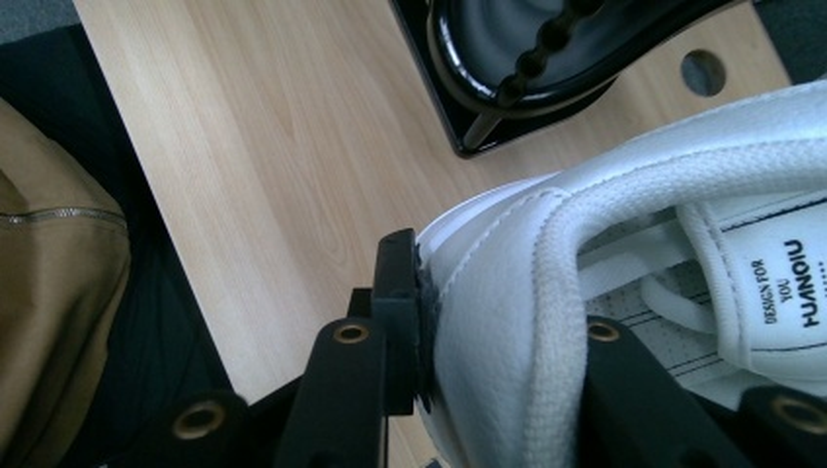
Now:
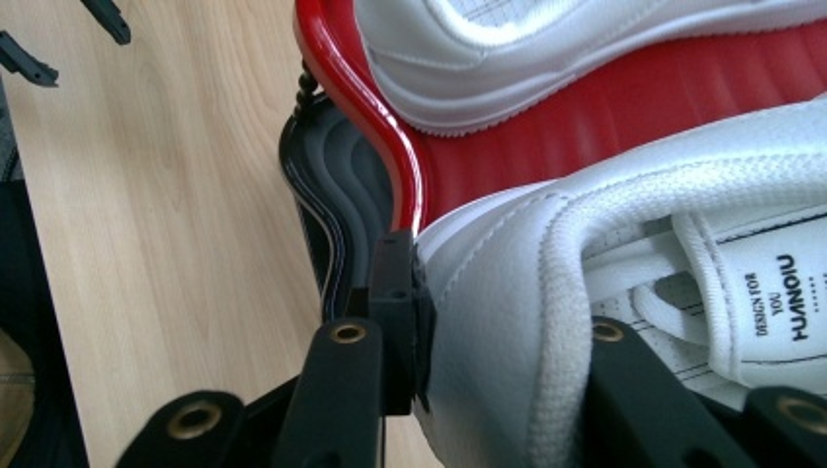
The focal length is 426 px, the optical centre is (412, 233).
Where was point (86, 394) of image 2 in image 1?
[170, 206]
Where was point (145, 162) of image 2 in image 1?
out of view
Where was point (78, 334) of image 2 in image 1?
[149, 140]
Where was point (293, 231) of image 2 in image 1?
[375, 0]
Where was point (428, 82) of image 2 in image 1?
out of view
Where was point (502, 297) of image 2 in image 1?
moved
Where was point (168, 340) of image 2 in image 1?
[249, 140]
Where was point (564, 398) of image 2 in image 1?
moved
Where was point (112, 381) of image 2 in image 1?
[195, 190]
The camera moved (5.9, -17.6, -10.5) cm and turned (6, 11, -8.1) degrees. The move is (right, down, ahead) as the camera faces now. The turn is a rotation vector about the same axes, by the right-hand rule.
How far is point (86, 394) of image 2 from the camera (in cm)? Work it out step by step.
In image 1: (170, 206)
Lens distortion: small
With the camera's turn undone = (170, 206) rotated by (-6, -11, 8.1) degrees = (53, 205)
Parallax in y = 205 - 394 = -189 px
Pixels from centre = 205 - 233 = -28 px
Depth = (focal length * move down - pixels from centre * move ahead) / parallax = (426 * (-17.6) - (-28) * (-10.5)) / (-189) = (-7497.6 - 294) / (-189) = -7791.6 / (-189) = 41.2 cm
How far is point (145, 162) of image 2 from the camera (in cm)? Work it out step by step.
In image 1: out of view, so can't triangulate
Depth: about 45.9 cm
